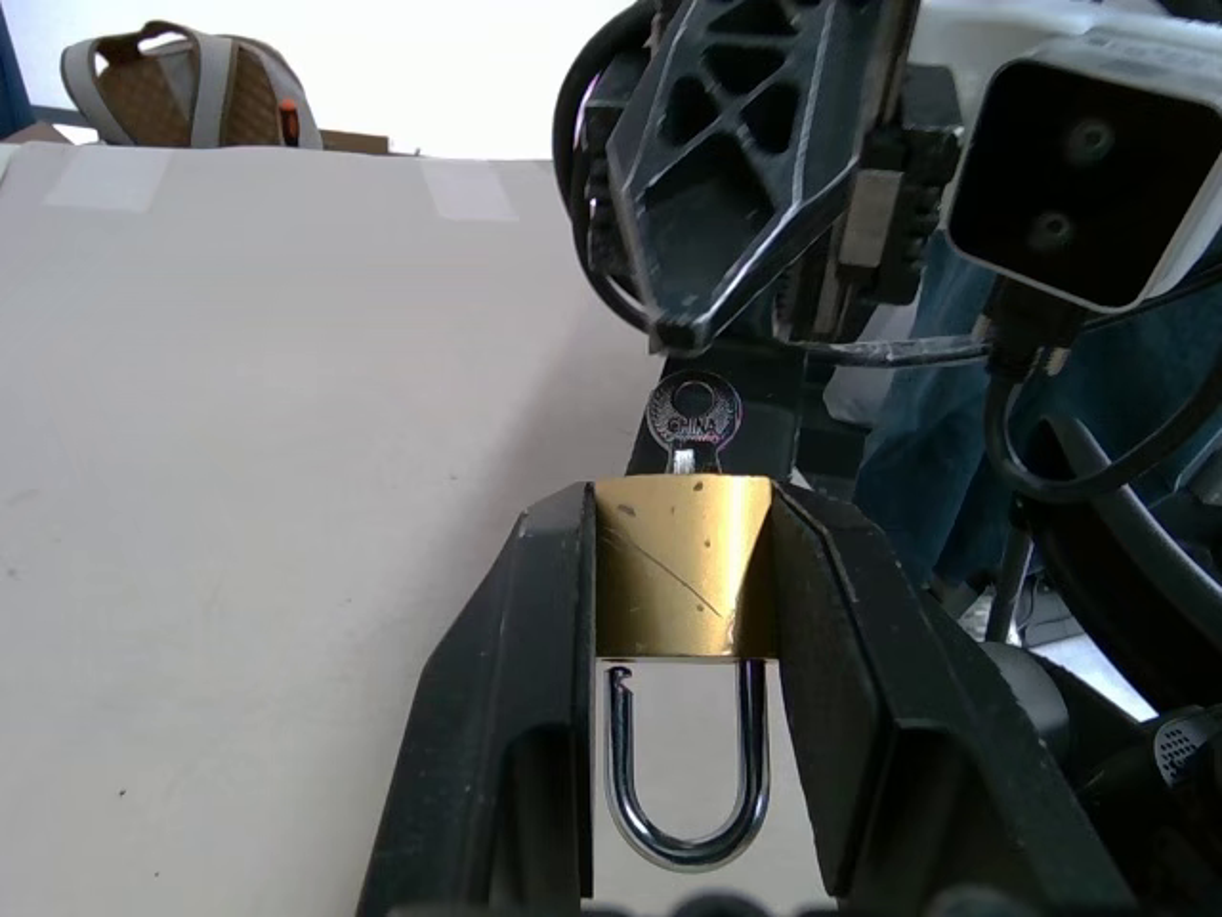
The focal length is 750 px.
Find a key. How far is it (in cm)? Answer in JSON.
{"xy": [690, 417], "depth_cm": 12.4}
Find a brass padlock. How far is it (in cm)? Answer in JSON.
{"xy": [682, 568], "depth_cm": 9.2}
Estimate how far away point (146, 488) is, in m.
0.28
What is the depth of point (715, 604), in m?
0.09
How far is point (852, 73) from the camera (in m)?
0.10
